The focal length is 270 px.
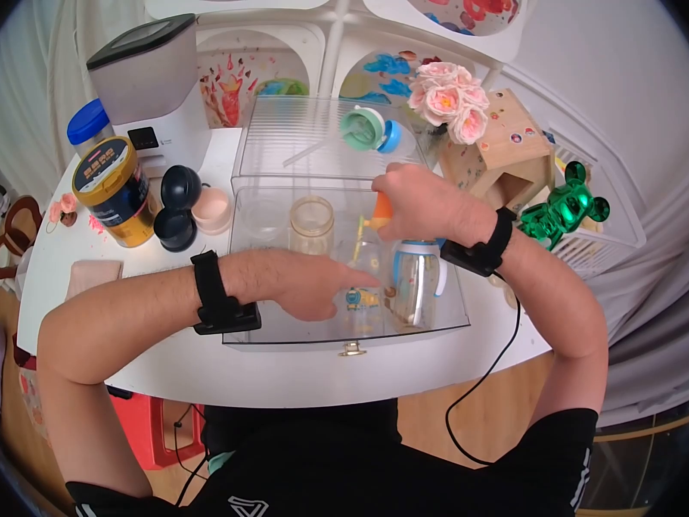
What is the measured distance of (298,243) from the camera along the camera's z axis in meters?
0.447

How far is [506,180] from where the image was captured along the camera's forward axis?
23.26 inches

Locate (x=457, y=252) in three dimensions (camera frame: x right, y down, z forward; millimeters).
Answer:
(131, -7, 287)

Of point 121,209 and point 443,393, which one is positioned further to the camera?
point 443,393

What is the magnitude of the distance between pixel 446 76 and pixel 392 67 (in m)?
0.335

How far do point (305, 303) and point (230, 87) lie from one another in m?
0.657

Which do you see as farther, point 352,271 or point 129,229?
point 129,229

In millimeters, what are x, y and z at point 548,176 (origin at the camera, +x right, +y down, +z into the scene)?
(472, -182, 452)

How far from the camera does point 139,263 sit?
0.390 metres

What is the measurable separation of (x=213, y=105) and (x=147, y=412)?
866mm

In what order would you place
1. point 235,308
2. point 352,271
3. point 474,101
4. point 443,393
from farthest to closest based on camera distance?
point 443,393, point 474,101, point 352,271, point 235,308

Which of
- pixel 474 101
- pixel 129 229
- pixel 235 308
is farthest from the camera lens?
pixel 474 101

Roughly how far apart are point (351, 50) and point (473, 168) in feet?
1.459

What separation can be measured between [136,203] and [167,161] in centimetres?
12.1

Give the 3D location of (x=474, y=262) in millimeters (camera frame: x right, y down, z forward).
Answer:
(144, 5, 267)

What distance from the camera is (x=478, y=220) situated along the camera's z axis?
0.773ft

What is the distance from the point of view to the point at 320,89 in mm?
620

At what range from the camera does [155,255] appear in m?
0.400

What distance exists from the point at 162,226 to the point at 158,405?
0.505 metres

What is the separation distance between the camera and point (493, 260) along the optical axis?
242 mm

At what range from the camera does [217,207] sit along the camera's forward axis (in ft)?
1.388

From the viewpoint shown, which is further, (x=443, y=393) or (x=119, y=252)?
(x=443, y=393)

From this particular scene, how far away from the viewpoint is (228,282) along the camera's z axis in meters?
0.192
